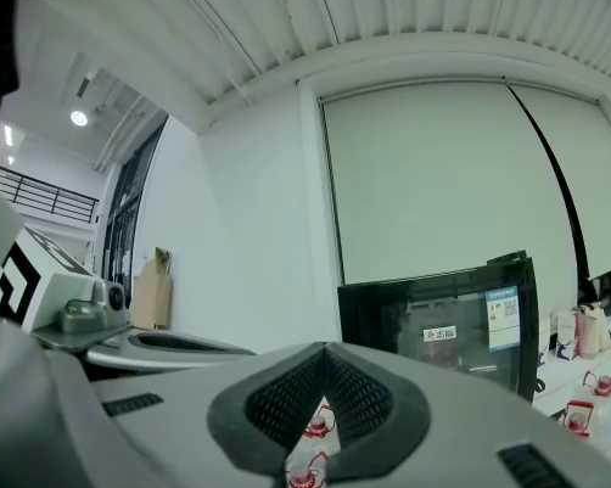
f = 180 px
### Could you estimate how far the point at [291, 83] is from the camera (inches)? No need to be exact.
~52 in

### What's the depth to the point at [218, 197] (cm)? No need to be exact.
~136 cm

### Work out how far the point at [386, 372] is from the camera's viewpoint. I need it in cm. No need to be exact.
~6 cm

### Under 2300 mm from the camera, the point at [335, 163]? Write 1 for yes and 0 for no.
1

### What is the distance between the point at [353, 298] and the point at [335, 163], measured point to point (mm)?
~1109 mm

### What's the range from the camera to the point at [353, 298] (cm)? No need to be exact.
~35 cm

